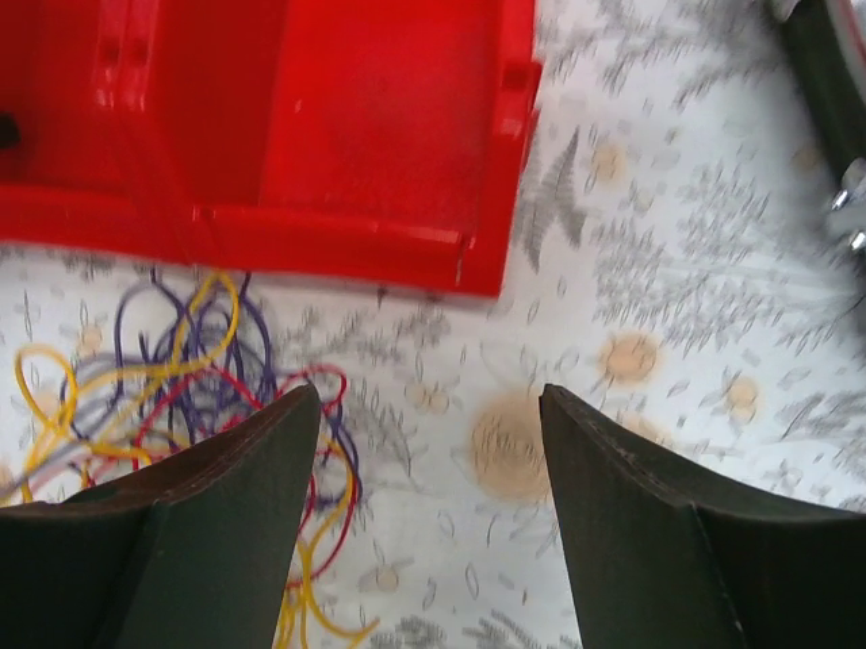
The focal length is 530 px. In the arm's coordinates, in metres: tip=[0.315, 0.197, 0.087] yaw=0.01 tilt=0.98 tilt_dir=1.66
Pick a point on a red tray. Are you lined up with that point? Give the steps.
Red tray: at (344, 138)
Going straight down, the gripper lands at: (451, 394)
Error right in the picture ~ -0.046 m
Error up in the picture ~ 0.109 m
Picture right, in the arm's axes = (cos(yaw), sin(yaw)) = (cos(0.01), sin(0.01)) = (1.000, 0.010)
Picture up, in the arm's axes = (-sin(yaw), cos(yaw)) = (-0.010, 1.000)
Move = error right * picture right + error up * picture up = -0.046 * (1.000, 0.010) + 0.109 * (-0.010, 1.000) = (-0.047, 0.109) m
New position = tip + move = (0.315, 0.197) + (-0.047, 0.109) = (0.268, 0.306) m
Distance to move = sqrt((-0.047)**2 + 0.109**2) = 0.119 m
Lined up (within 0.02 m)? 0.119 >= 0.02, so no
